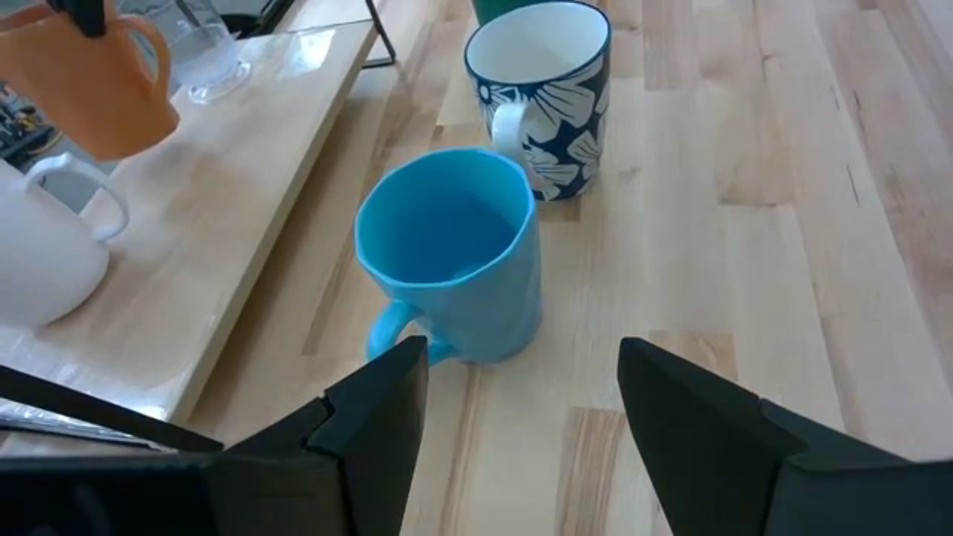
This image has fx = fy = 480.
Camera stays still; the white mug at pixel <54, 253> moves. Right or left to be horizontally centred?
right
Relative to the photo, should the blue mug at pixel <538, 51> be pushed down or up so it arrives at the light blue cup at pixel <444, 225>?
down
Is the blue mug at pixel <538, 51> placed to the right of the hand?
Yes.
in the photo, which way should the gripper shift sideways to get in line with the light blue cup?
left
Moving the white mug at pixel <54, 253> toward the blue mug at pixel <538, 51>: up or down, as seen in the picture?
up
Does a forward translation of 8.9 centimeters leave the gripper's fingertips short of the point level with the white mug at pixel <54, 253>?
Yes.
